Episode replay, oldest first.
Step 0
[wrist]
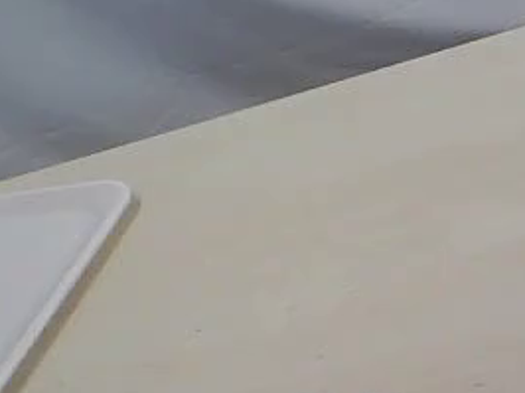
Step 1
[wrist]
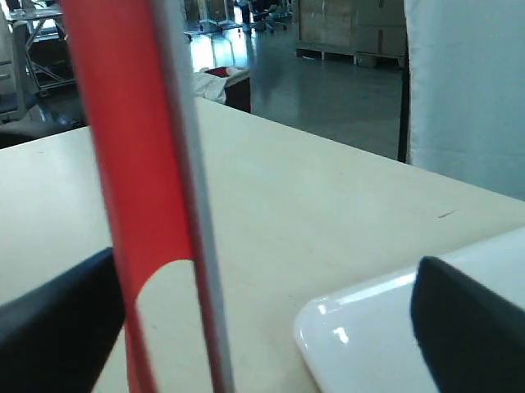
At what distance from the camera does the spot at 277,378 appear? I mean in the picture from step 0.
442 mm
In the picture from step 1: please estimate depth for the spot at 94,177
546 mm
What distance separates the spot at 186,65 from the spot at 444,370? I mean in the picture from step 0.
881 mm
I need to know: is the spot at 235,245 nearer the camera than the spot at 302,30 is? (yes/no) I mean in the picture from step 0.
yes
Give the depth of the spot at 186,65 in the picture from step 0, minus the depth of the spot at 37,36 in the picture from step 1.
-2673 mm
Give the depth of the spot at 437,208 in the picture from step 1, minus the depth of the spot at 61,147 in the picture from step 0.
-893 mm
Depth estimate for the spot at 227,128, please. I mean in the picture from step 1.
671 mm
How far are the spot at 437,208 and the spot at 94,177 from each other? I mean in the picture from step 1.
424 mm
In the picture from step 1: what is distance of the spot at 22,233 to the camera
435 mm
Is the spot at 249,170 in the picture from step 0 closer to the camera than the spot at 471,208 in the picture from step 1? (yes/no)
no
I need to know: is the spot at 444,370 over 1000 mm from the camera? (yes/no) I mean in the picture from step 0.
no
